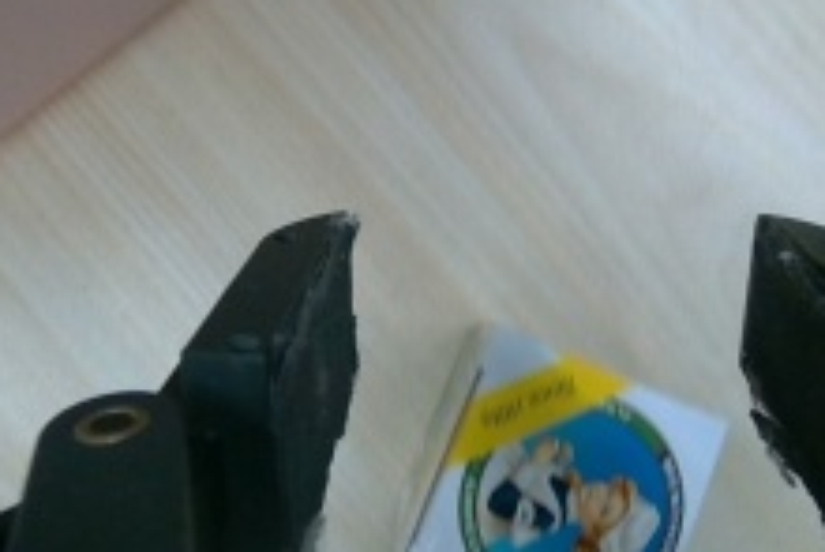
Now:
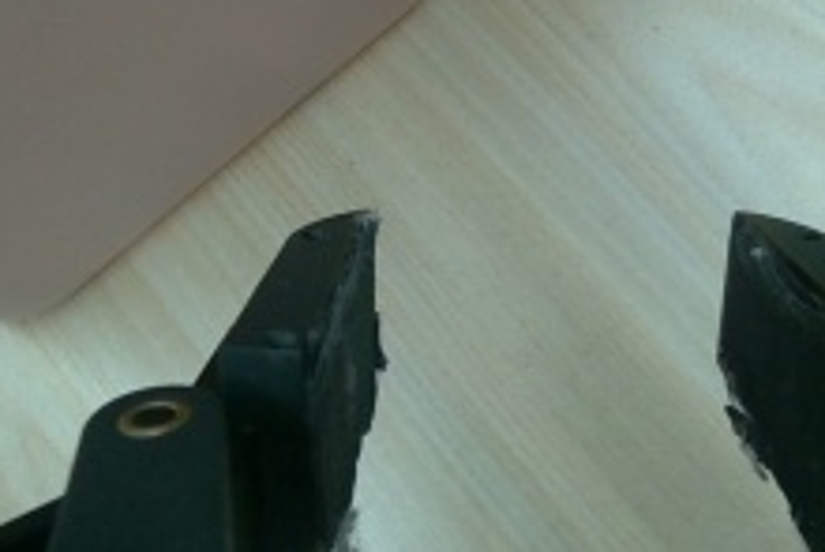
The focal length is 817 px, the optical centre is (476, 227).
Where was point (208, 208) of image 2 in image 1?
[22, 148]
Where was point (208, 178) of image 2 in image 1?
[21, 118]
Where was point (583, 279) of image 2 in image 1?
[393, 227]
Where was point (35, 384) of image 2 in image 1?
out of view
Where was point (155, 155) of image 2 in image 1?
out of view
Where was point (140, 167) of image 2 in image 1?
out of view
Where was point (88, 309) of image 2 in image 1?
out of view
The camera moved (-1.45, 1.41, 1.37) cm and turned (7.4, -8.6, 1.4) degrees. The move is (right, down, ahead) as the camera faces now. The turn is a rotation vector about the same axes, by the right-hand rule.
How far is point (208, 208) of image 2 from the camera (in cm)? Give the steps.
Match in image 1: (22, 148)
Lens distortion: small
Corrected for the turn = (22, 148) rotated by (-7.4, 8.6, -1.4) degrees = (172, 265)
Shift in y = 265 - 208 = 57 px
Pixels from centre = 265 - 227 = 38 px
Depth = (focal length · move down - pixels from centre · move ahead) / shift = (817 · 1.41 - 38 · 1.37) / 57 = (1151.97 - 52.06) / 57 = 1099.91 / 57 = 19.3 cm
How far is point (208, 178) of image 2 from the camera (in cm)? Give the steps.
Match in image 1: (21, 118)
Lens distortion: small
Corrected for the turn = (21, 118) rotated by (-7.4, 8.6, -1.4) degrees = (172, 237)
Shift in y = 237 - 178 = 59 px
Pixels from centre = 237 - 227 = 10 px
Depth = (focal length · move down - pixels from centre · move ahead) / shift = (817 · 1.41 - 10 · 1.37) / 59 = (1151.97 - 13.7) / 59 = 1138.27 / 59 = 19.3 cm
